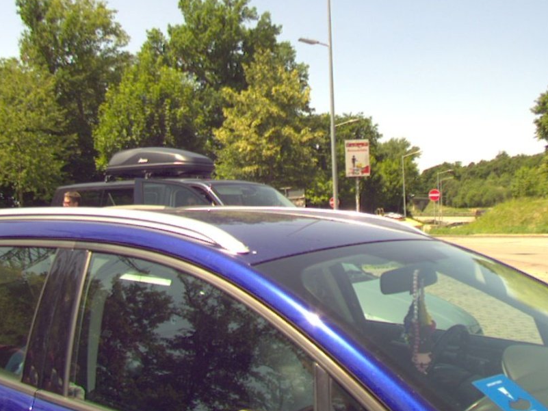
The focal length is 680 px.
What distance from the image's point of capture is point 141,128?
111 feet

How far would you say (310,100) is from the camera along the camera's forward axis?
24.3 metres

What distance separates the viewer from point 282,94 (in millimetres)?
24481

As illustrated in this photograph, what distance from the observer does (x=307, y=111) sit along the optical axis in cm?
2452

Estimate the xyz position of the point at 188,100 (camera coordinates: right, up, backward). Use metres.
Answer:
(-4.54, 5.41, -35.75)

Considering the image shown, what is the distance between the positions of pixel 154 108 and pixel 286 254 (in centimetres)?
3325

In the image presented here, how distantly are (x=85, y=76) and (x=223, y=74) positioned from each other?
22.7m

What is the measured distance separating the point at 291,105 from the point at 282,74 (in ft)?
3.90

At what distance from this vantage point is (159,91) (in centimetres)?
3508

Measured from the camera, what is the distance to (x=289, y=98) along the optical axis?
24766 millimetres

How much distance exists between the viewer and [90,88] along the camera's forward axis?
49.1m

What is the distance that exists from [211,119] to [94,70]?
19.9 m

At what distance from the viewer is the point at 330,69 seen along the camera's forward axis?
27353mm

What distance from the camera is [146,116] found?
1330 inches

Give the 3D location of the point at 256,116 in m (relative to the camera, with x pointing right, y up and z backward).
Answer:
(-0.66, 3.08, -24.29)

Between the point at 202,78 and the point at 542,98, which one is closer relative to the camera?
the point at 542,98

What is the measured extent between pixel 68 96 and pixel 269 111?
2593 cm

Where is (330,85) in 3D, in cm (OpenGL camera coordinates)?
(220, 463, -2736)

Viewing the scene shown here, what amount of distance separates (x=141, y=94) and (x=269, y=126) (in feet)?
40.7
